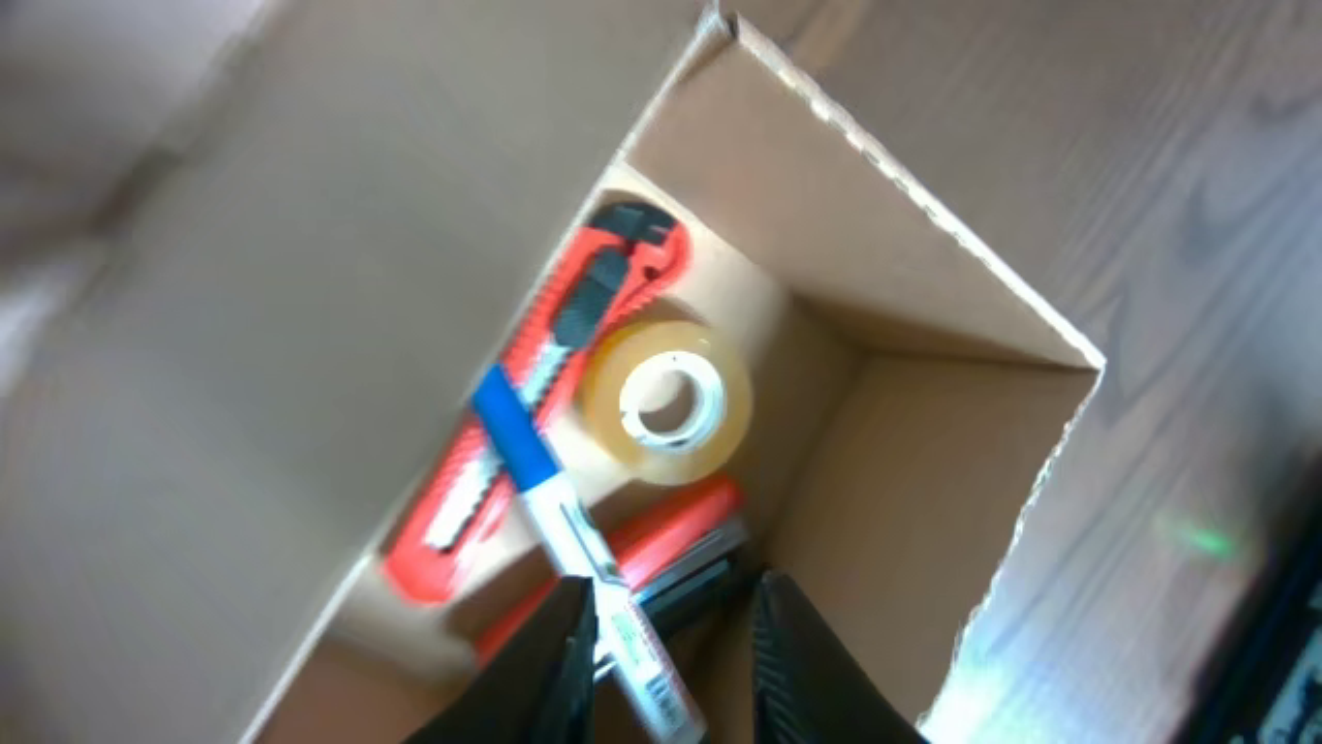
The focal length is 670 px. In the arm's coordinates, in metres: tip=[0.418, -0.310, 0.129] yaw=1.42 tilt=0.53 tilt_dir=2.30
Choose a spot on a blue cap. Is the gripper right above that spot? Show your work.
Blue cap: at (498, 404)
Spot straight below the gripper: (531, 467)
Gap right in the image ≈ -0.009 m
Gap up in the image ≈ 0.019 m
Image right, in the arm's axes = (cos(yaw), sin(yaw)) = (cos(1.42), sin(1.42)) = (0.150, 0.989)
Image up, in the arm's axes = (-sin(yaw), cos(yaw)) = (-0.989, 0.150)
Move = gap right × image right + gap up × image up = -0.009 × (0.150, 0.989) + 0.019 × (-0.989, 0.150) = (-0.020, -0.006) m
New position = tip + move = (0.418, -0.310) + (-0.020, -0.006) = (0.398, -0.316) m
Distance to move = √((-0.020)² + (-0.006)²) = 0.021 m
Lined up (within 0.02 m)? 0.021 ≥ 0.02, so no
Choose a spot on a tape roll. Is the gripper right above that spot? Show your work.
Tape roll: at (668, 358)
Spot straight below the gripper: (531, 467)
Gap right in the image ≈ 0.047 m
Gap up in the image ≈ 0.032 m
Image right, in the arm's axes = (cos(yaw), sin(yaw)) = (cos(1.42), sin(1.42)) = (0.150, 0.989)
Image up, in the arm's axes = (-sin(yaw), cos(yaw)) = (-0.989, 0.150)
Move = gap right × image right + gap up × image up = 0.047 × (0.150, 0.989) + 0.032 × (-0.989, 0.150) = (-0.025, 0.051) m
New position = tip + move = (0.418, -0.310) + (-0.025, 0.051) = (0.393, -0.259) m
Distance to move = √((-0.025)² + 0.051²) = 0.057 m
Lined up (within 0.02 m)? 0.057 ≥ 0.02, so no
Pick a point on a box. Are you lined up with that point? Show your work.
Box: at (273, 354)
Spot straight below the gripper: (531, 467)
Gap right in the image ≈ -0.061 m
Gap up in the image ≈ 0.034 m
Image right, in the arm's axes = (cos(yaw), sin(yaw)) = (cos(1.42), sin(1.42)) = (0.150, 0.989)
Image up, in the arm's axes = (-sin(yaw), cos(yaw)) = (-0.989, 0.150)
Move = gap right × image right + gap up × image up = -0.061 × (0.150, 0.989) + 0.034 × (-0.989, 0.150) = (-0.043, -0.055) m
New position = tip + move = (0.418, -0.310) + (-0.043, -0.055) = (0.375, -0.365) m
Distance to move = √((-0.043)² + (-0.055)²) = 0.070 m
Lined up (within 0.02 m)? 0.070 ≥ 0.02, so no
